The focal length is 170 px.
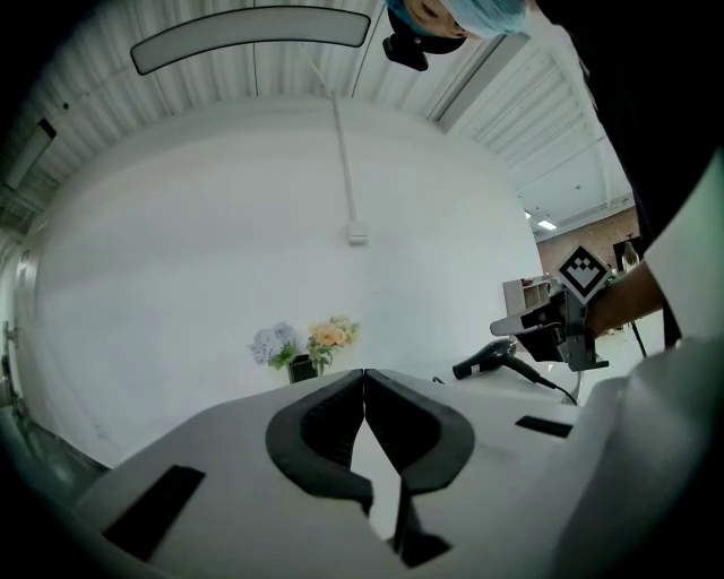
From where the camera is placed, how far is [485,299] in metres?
0.948

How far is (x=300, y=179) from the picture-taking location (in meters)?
0.750

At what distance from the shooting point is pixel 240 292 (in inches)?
23.66

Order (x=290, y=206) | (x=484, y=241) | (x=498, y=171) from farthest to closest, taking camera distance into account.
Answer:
(x=498, y=171) → (x=484, y=241) → (x=290, y=206)

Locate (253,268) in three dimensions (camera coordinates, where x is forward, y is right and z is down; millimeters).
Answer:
(630, -447, -80)

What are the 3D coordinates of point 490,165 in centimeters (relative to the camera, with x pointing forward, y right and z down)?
(137.4, 140.4, -134.9)

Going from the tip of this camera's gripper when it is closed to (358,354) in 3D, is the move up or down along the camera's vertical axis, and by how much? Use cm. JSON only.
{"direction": "down", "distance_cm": 22.6}

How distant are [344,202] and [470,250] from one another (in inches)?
32.13

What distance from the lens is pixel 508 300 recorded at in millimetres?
994

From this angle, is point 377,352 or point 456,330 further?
point 456,330

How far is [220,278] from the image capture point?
585 mm

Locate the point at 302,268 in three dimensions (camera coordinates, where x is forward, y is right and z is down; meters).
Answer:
(0.684, -0.250, -0.081)

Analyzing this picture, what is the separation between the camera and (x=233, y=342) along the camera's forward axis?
561 millimetres

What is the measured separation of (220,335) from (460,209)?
1.519 metres

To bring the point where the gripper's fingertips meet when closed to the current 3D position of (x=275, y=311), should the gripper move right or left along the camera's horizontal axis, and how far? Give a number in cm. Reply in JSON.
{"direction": "left", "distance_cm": 35.2}

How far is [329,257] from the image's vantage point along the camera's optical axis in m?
0.723

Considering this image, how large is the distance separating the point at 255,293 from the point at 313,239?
0.336 metres

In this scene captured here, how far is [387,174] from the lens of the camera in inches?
35.32

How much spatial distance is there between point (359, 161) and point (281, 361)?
3.508 ft

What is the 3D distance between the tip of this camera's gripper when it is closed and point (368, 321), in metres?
0.616

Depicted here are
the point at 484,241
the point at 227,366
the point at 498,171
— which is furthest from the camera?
the point at 498,171

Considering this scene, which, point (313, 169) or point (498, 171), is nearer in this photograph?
point (313, 169)

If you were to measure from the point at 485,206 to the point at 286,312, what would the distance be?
159.4 centimetres

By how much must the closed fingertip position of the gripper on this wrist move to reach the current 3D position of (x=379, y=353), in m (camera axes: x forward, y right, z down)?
(0.599, 0.065, 0.231)

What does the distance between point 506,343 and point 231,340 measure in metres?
1.006

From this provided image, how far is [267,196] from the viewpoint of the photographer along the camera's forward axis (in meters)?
0.692

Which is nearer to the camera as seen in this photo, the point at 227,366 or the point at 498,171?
the point at 227,366
